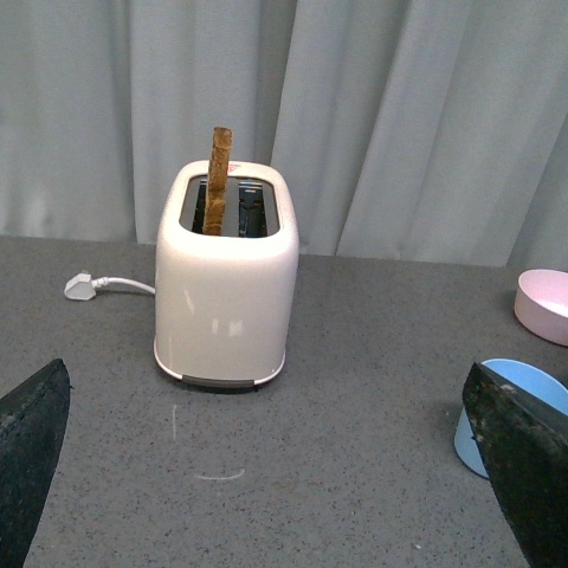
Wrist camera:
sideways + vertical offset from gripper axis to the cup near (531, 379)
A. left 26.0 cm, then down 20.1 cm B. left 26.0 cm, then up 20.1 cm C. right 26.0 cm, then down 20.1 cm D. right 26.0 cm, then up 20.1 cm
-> C
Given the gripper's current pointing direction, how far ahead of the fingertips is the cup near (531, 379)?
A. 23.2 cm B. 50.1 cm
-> A
